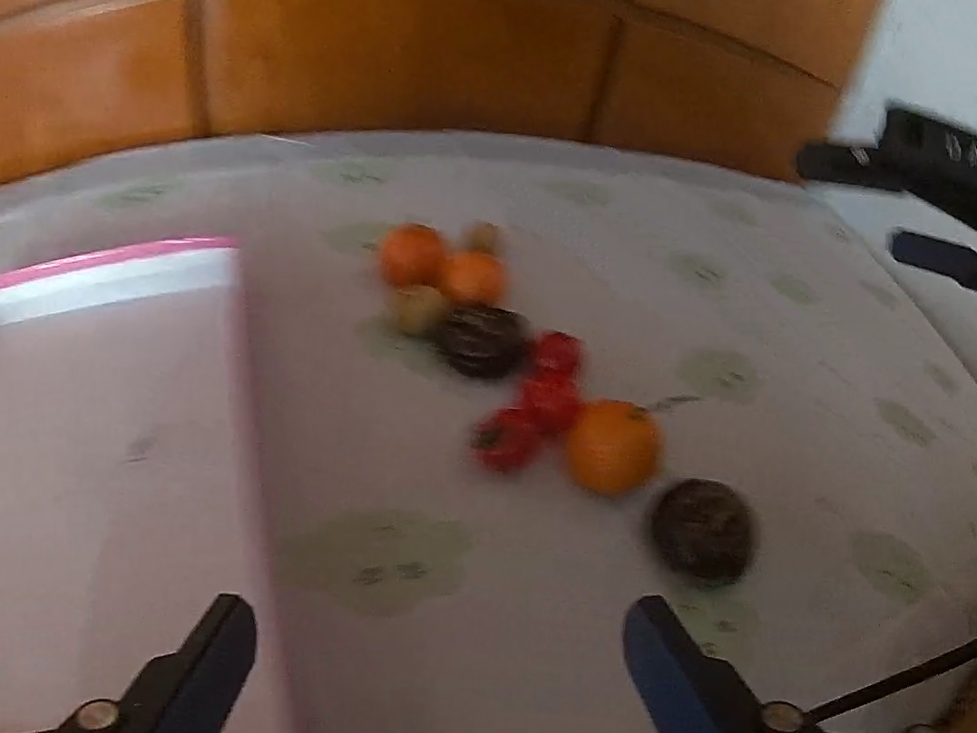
**If the tomato at (507, 439) were pushed sideways until it fit snugly against the dark wrinkled fruit at (704, 525), which way would it travel in the photo, right or left?**
Right

**If an object sitting exactly at the photo's centre swapped places with the dark wrinkled fruit at (704, 525), which way would that object move, left or right?**
Right

